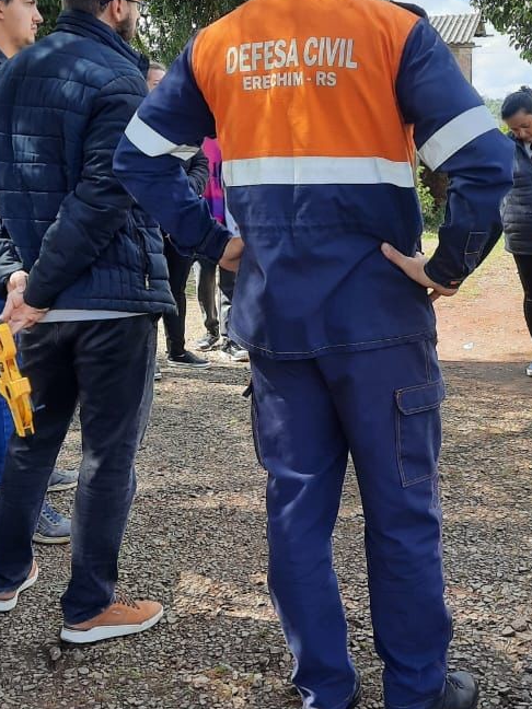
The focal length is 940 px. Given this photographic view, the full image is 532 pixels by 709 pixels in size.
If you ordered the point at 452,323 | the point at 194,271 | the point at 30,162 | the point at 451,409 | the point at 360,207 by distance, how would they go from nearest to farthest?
the point at 360,207
the point at 30,162
the point at 451,409
the point at 452,323
the point at 194,271

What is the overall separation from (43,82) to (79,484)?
50.1 inches

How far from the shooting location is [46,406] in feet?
10.4

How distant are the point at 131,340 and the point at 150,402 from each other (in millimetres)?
272

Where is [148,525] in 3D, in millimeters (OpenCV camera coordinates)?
(-520, 763, 4337)

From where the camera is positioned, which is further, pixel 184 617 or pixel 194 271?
pixel 194 271

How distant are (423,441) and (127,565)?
1.87 metres

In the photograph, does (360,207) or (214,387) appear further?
(214,387)

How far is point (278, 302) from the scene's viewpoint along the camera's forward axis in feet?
7.92

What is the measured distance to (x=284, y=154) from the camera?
236 centimetres

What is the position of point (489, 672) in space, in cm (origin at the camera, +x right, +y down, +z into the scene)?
(71, 100, 296)

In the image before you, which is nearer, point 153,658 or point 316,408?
point 316,408

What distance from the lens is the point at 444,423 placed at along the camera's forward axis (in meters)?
5.61

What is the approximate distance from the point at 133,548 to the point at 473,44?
134 ft

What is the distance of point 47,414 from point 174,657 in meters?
0.90

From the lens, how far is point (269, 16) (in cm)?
237

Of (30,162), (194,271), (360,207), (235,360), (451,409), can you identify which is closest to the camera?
(360,207)

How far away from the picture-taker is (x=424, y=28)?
2.32 meters

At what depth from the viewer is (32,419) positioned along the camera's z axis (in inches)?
123

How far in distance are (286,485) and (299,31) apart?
1.18 m

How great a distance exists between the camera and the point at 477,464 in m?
5.00

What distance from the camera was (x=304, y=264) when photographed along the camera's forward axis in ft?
7.83

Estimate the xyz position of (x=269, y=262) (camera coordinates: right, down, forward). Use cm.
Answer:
(1, -24, 243)
